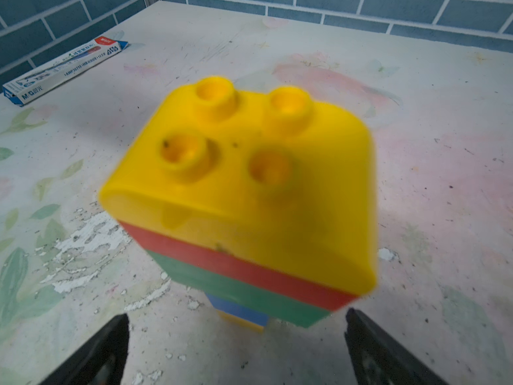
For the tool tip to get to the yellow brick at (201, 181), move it 0.7 centimetres to the left, 7.0 centimetres up and 2.1 centimetres back.
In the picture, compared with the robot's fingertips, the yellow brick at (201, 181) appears higher.
